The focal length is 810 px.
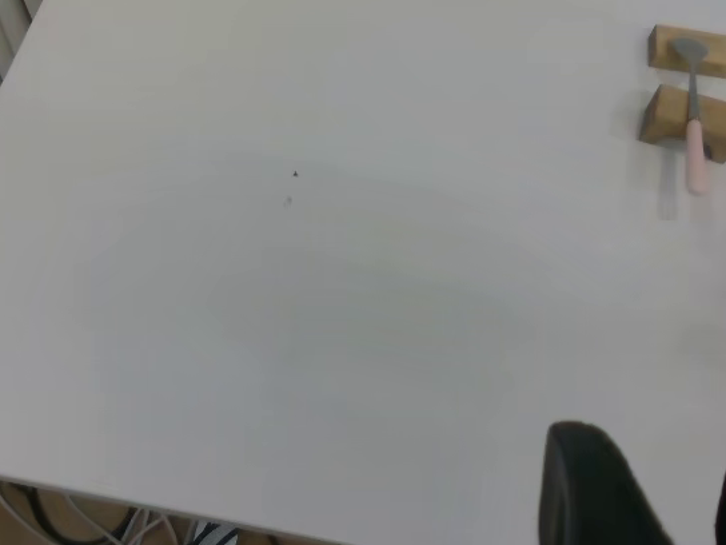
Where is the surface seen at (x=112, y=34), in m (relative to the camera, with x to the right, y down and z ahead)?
(-0.187, -0.178, 0.620)

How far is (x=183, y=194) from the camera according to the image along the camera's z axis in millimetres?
556

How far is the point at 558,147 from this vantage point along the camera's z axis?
1.924 feet

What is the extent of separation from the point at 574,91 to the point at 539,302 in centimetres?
17.9

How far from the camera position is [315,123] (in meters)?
0.588

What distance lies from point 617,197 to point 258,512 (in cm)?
31.9

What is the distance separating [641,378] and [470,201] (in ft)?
0.527

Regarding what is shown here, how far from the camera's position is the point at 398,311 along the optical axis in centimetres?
52.0

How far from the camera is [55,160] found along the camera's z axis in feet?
1.853

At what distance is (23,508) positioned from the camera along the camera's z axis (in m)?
1.358

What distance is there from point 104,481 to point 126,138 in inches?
9.51

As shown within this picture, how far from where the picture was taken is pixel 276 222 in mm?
548

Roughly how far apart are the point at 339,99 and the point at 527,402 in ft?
0.847

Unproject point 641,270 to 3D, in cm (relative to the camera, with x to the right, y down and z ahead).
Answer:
(18.2, -0.1, 54.1)

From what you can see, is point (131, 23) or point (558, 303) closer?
point (558, 303)

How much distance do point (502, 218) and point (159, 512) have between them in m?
0.288

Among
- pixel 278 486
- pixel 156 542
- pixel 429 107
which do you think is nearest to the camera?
pixel 278 486

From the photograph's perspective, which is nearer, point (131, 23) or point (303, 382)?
point (303, 382)

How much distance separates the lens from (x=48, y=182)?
0.556 meters

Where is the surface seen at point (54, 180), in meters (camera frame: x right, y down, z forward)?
(-0.209, -0.062, 0.557)

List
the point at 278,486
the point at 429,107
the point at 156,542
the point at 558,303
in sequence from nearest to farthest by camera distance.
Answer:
1. the point at 278,486
2. the point at 558,303
3. the point at 429,107
4. the point at 156,542

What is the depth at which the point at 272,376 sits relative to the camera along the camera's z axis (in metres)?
0.496

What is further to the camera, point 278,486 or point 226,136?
point 226,136
